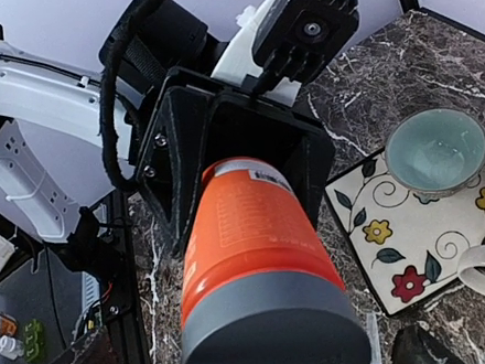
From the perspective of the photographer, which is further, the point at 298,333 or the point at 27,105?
the point at 27,105

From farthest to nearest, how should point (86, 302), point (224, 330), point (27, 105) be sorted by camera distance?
point (86, 302)
point (27, 105)
point (224, 330)

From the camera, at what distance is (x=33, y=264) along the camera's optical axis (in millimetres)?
768

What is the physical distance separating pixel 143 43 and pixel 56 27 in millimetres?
423

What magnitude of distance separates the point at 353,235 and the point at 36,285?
2.210ft

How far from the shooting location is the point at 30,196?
435 mm

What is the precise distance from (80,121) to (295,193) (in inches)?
8.66

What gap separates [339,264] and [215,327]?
14.98 inches

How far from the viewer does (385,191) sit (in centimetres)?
45.1

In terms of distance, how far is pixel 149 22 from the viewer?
0.236m

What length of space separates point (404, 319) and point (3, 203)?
0.785 meters

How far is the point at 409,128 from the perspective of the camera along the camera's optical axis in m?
0.415

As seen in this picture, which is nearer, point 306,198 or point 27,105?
point 306,198

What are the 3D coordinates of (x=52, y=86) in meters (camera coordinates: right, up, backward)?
(-0.169, 0.082, -0.298)

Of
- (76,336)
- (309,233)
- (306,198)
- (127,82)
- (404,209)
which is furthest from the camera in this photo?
(76,336)

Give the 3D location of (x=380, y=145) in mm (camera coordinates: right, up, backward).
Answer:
(196, 49, -510)

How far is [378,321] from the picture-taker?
37.0 centimetres

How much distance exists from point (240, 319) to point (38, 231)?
499mm

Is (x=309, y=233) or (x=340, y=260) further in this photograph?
(x=340, y=260)

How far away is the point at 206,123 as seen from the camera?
0.575 ft

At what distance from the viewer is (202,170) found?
163mm

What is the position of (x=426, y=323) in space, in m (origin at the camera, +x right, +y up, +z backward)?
(0.189, -0.149, -0.341)

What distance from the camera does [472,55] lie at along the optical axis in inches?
20.13
